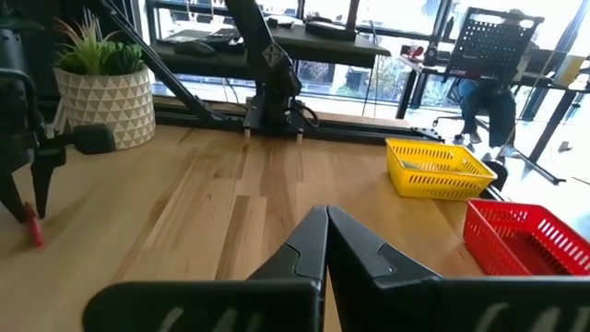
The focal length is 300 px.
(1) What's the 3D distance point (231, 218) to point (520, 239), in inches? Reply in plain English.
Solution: Just about 15.5 inches.
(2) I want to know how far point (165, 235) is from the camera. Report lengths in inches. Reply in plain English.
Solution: Roughly 13.7 inches.
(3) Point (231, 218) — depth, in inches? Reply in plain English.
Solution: Roughly 15.4 inches from the viewpoint.
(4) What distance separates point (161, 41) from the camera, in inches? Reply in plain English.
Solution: Around 39.0 inches.
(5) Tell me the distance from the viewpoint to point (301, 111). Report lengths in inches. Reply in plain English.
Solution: 26.3 inches, roughly.
